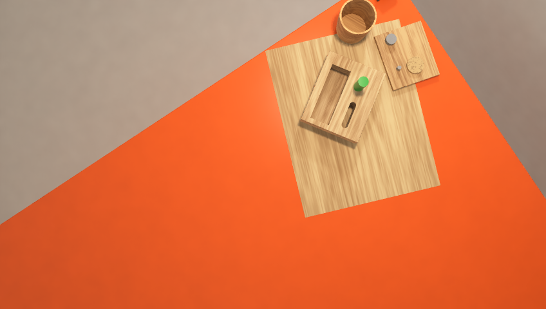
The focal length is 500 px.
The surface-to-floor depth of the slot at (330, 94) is 1.4 inches.
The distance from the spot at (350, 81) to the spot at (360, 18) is 5.6 inches.
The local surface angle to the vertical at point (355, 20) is 90 deg.
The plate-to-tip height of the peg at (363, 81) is 2.3 inches.
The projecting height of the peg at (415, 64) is 0.3 inches.
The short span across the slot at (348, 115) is 0.5 inches.
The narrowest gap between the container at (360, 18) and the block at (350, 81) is 1.4 inches.
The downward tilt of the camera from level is 88 deg.
